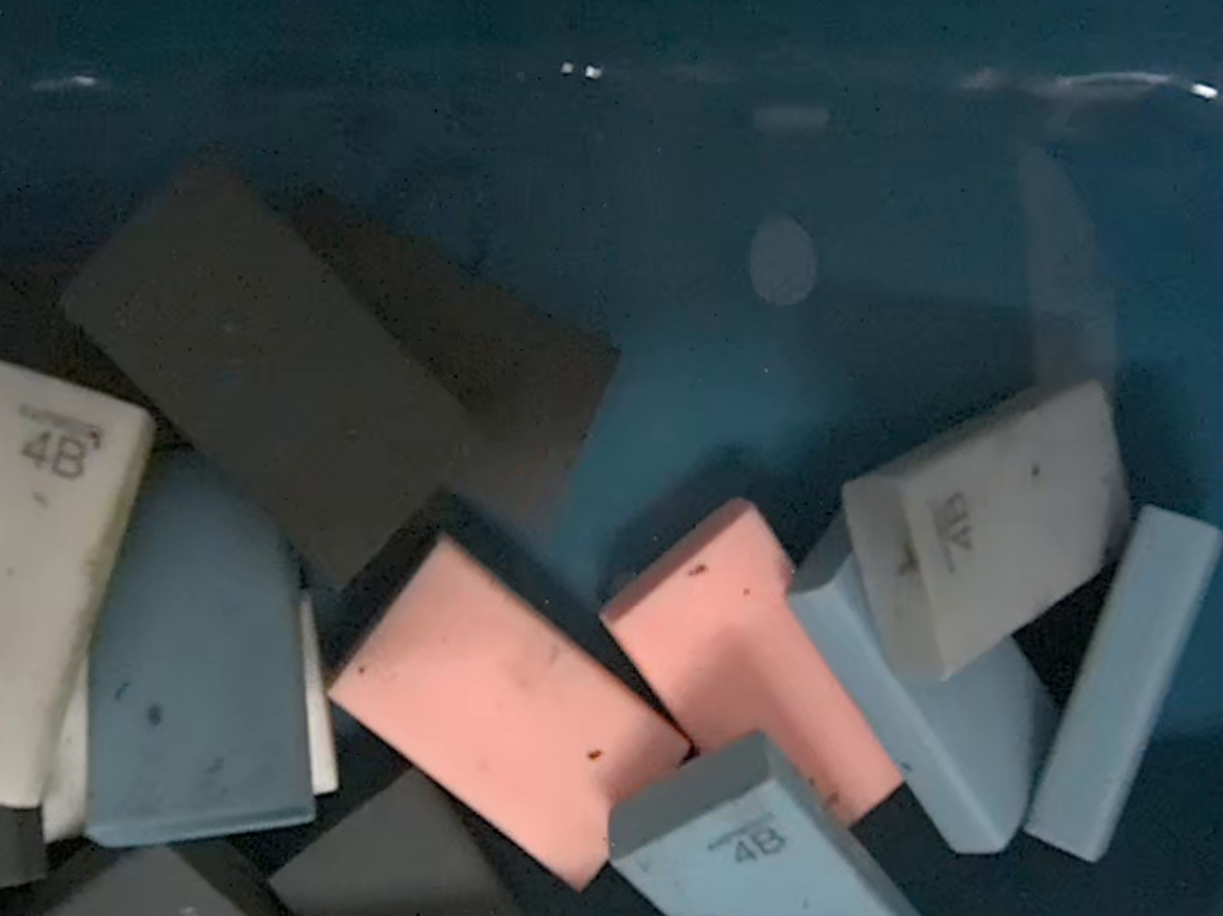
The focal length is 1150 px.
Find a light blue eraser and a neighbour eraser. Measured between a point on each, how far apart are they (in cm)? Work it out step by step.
Light blue eraser: at (1174, 545), depth ≈ 15.1 cm
Neighbour eraser: at (466, 682), depth ≈ 15.3 cm
Difference across the image ≈ 9.4 cm
Depth difference = 15.3 − 15.1 = 0.2 cm
Straight-line distance = √(difference across the image² + depth difference²) = √(9.4² + 0.2²) = 9.4 cm
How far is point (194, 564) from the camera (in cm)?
13.9
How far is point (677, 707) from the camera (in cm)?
15.8
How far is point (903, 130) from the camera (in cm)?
15.6
